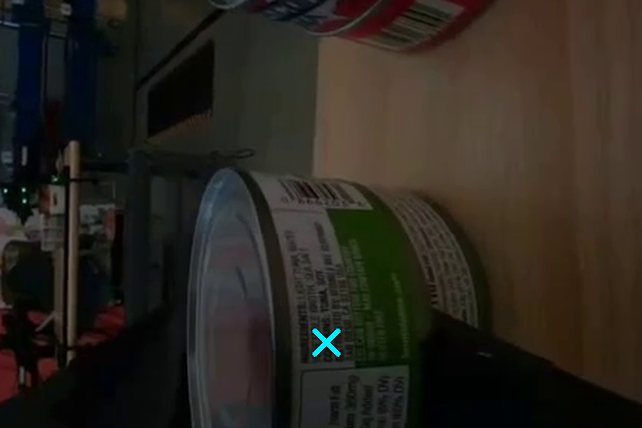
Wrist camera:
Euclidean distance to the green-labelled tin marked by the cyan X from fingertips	0.020 m
